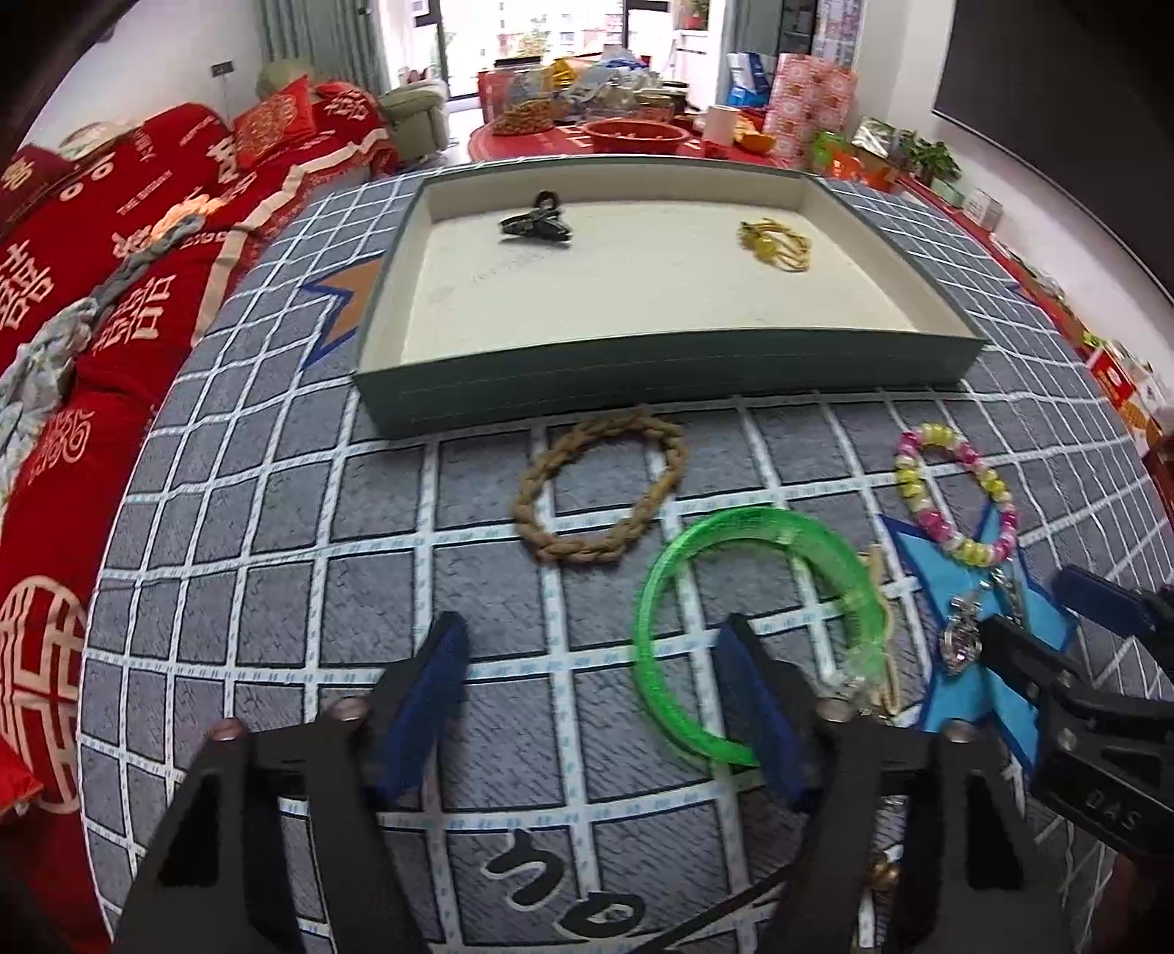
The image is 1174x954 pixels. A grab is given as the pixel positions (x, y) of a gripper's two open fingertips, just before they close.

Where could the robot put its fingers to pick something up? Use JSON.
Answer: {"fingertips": [[756, 788], [762, 503]]}

